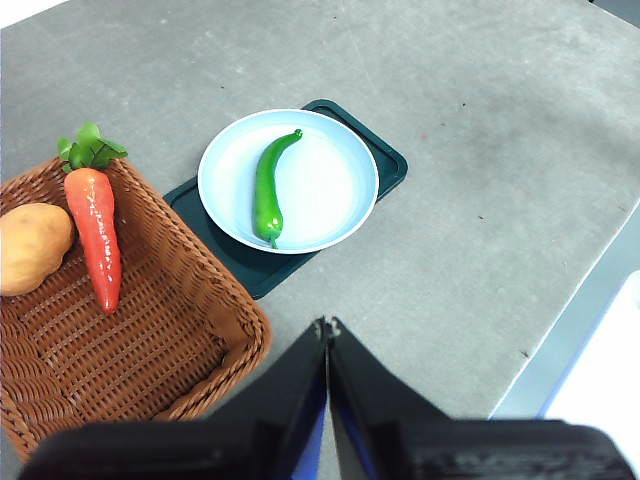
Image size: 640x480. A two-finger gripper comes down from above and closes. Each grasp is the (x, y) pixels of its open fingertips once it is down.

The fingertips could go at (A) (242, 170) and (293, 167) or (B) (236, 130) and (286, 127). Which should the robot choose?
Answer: A

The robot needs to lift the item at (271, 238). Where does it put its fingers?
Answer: [[247, 182], [283, 183]]

